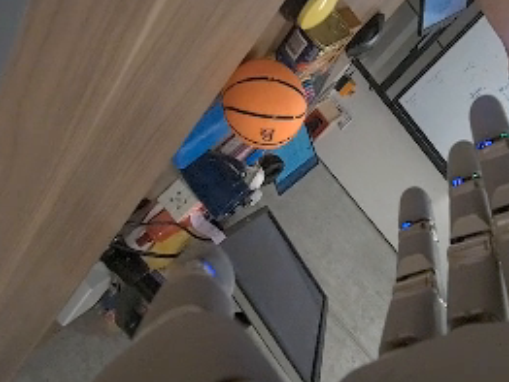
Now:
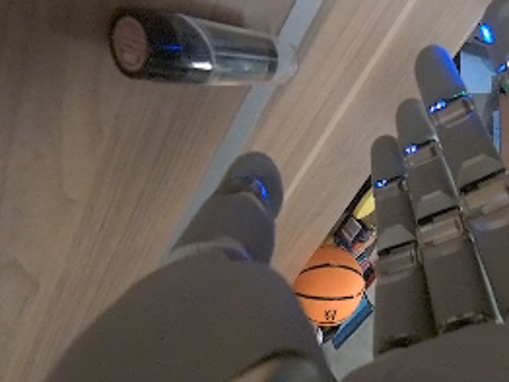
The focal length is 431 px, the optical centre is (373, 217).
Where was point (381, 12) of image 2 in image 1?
out of view
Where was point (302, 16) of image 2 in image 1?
out of view
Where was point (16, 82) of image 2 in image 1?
out of view
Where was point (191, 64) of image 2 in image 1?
out of view
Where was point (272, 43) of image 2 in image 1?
out of view
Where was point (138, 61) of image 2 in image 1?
out of view
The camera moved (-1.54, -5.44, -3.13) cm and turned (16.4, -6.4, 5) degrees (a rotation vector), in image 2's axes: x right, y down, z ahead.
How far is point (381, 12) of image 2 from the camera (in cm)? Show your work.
In image 1: out of view, so can't triangulate
Depth ≈ 25.5 cm
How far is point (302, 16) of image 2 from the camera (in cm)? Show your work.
In image 1: out of view, so can't triangulate
Depth ≈ 19.9 cm
